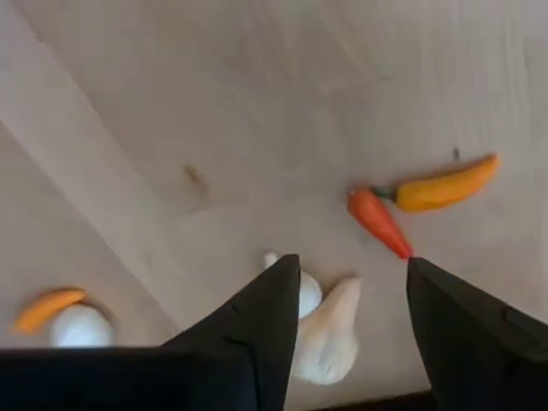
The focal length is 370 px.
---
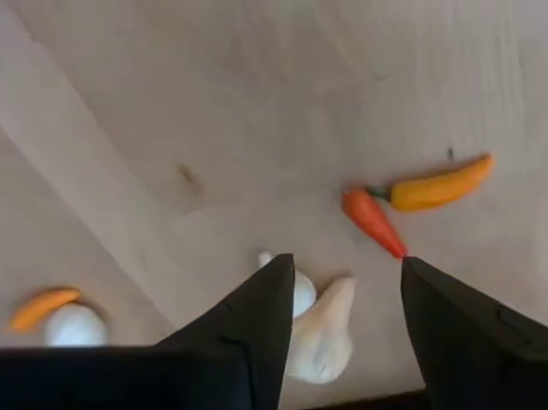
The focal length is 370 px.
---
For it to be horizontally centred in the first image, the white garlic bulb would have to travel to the right.
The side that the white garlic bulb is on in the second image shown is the left.
